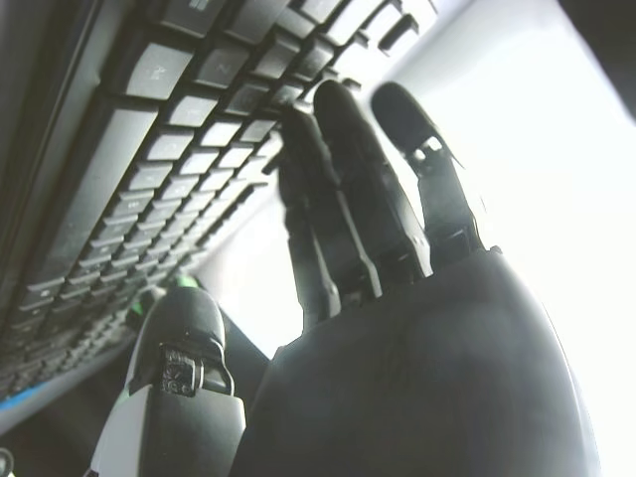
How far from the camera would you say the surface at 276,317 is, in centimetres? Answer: 51.9 cm.
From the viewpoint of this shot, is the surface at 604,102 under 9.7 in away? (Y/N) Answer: N.
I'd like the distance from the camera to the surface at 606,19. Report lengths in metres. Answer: 0.296 m.
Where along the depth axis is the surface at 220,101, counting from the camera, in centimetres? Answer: 11.7 cm.
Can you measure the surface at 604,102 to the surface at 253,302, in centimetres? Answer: 49.9 cm.
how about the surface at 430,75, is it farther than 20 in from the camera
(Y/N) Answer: N.
